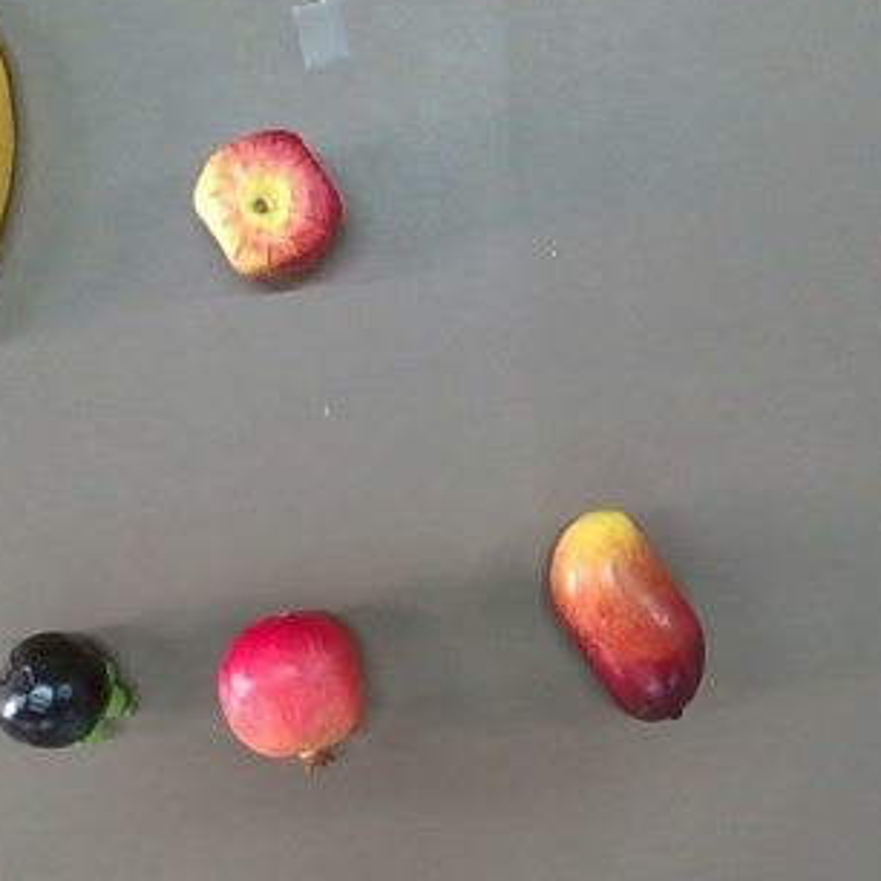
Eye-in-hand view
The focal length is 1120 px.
<question>Should the apple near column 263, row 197 be slid right or left to be centred horizontally, assuming the camera doesn't move?
Options: left | right</question>
<answer>right</answer>
<question>if the fingers only open to 4 centimeters, is the apple narrow enough for them?
Options: No | Yes</question>
<answer>No</answer>
